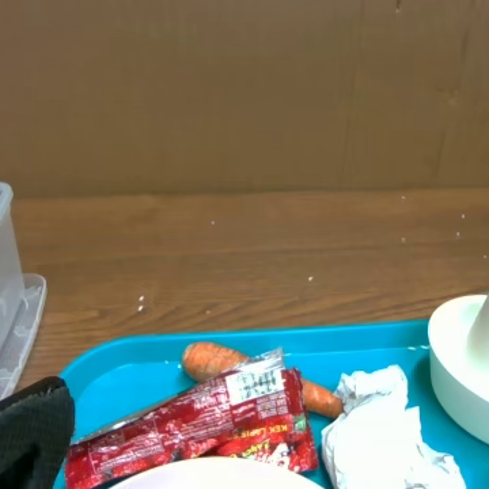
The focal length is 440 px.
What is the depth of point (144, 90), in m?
0.541
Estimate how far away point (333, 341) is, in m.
0.353
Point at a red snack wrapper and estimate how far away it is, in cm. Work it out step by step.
Position in the image: (237, 416)
Edges: (103, 429), (306, 413)
Size in the image = sqrt((306 - 103)**2 + (429 - 413)**2) = 204 px
Physical size ~ 11.5 cm
Depth = focal length * physical size / size in the image = 440 * 11.5 / 204 = 24.8 cm
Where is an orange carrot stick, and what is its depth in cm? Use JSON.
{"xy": [209, 359], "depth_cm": 30.4}
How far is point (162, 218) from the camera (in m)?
0.551
